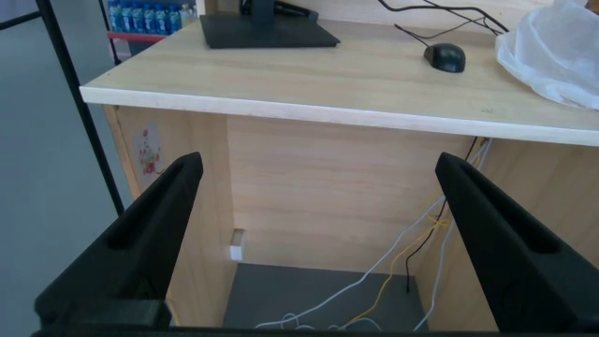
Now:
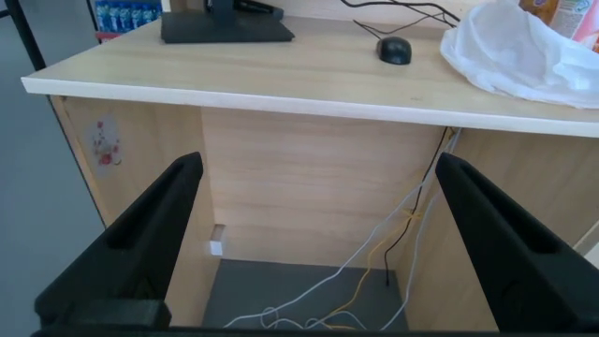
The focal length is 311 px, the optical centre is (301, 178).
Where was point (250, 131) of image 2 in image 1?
[276, 136]
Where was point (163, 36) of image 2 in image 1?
[207, 42]
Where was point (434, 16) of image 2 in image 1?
[475, 20]
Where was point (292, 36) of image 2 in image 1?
[337, 41]
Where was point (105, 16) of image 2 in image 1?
[117, 16]
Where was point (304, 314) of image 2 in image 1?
[325, 320]
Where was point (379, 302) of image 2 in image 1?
[401, 309]
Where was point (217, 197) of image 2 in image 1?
[238, 201]
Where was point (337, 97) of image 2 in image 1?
[408, 109]
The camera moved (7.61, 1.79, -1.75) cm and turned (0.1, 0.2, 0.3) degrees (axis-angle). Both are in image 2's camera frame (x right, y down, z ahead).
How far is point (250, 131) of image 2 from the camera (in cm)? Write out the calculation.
Same point in image 1: (276, 136)
Lens distortion: small
With the camera's turn undone = (276, 136) rotated by (-0.1, -0.2, -0.3) degrees = (275, 137)
Parallax in x = 275 − 250 = 25 px
Pixels from centre = 275 − 301 = -26 px
Depth = (focal length × move right − pixels from centre × move ahead) ÷ parallax = (311 × 7.61 − (-26) × (-1.75)) ÷ 25 = (2366.71 − 45.5) ÷ 25 = 2321.21 ÷ 25 = 92.8 cm
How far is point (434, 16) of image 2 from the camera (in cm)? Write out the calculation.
Same point in image 1: (475, 20)
Lens distortion: small
With the camera's turn undone = (475, 20) rotated by (-0.1, -0.2, -0.3) degrees = (473, 20)
Parallax in x = 473 − 434 = 39 px
Pixels from centre = 473 − 301 = 172 px
Depth = (focal length × move right − pixels from centre × move ahead) ÷ parallax = (311 × 7.61 − 172 × (-1.75)) ÷ 39 = (2366.71 − (-301)) ÷ 39 = 2667.71 ÷ 39 = 68.4 cm
